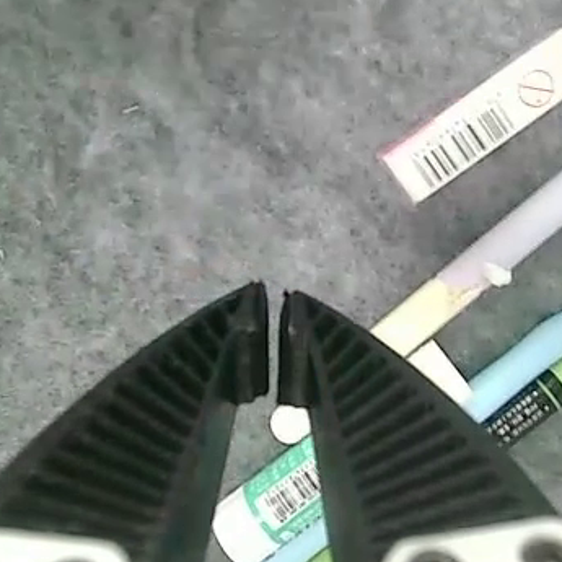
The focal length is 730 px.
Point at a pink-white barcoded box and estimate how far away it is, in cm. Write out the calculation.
Location: (489, 116)
Endpoints: (471, 89), (508, 141)
Apparent span = √((508 − 471)² + (141 − 89)²) = 64 px
Actual span ≈ 1.7 cm
Depth = focal length × actual span ÷ apparent span = 730 × 1.7 ÷ 64 = 19.4 cm
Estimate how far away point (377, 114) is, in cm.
20.6
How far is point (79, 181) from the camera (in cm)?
20.0
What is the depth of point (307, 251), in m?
0.209
